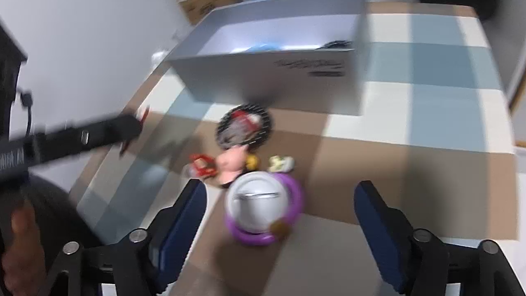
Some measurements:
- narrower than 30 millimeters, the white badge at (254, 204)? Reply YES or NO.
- NO.
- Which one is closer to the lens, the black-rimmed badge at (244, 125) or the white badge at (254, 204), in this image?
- The black-rimmed badge at (244, 125) and the white badge at (254, 204) differ in depth, and the closer of them is the white badge.
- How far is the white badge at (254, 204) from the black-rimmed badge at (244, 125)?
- The direct distance between the white badge at (254, 204) and the black-rimmed badge at (244, 125) works out to 0.070 meters.
